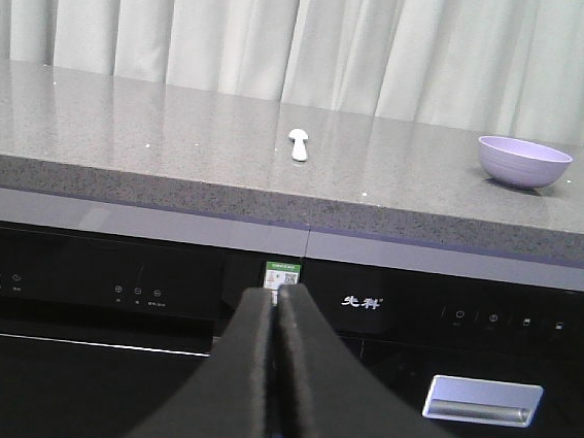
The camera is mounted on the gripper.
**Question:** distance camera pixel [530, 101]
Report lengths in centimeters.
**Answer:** Its depth is about 125 centimeters.

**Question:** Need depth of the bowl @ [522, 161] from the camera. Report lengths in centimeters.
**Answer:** 75 centimeters, roughly.

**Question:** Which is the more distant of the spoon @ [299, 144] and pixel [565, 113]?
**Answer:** Pixel [565, 113].

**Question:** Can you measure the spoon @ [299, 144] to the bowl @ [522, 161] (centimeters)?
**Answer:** Estimated: 32 centimeters.

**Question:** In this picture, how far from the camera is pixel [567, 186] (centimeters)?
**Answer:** Pixel [567, 186] sits about 87 centimeters away.

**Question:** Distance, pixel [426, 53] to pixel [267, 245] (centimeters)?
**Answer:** approx 74 centimeters

